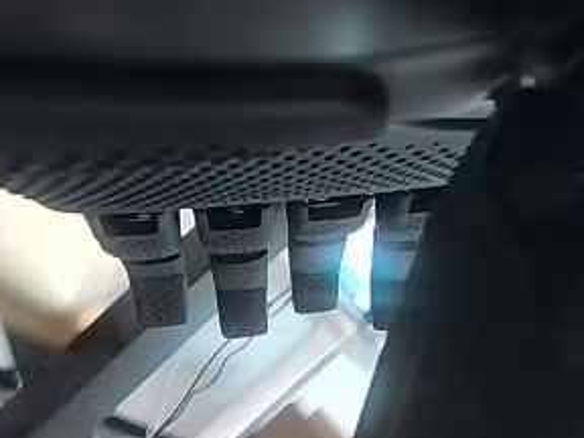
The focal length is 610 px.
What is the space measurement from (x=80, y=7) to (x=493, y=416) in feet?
0.163

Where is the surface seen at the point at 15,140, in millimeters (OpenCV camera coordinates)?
(-28, -8, 62)

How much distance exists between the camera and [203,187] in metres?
0.088

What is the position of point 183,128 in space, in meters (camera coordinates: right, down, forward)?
(-0.011, -0.009, 0.064)

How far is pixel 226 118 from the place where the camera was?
0.063 m

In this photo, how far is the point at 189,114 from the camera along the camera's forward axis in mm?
62

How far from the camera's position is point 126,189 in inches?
3.48

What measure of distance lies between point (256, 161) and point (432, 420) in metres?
0.037

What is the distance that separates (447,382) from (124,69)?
1.65 inches

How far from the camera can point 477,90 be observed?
0.205 feet

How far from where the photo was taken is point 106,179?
8.3 centimetres

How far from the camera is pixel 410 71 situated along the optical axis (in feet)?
0.197

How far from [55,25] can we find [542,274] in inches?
1.81

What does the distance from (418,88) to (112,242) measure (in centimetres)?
8.1

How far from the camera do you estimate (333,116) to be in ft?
0.208

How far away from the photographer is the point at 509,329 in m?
0.053

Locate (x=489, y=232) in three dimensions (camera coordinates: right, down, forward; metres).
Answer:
(0.018, 0.001, 0.056)
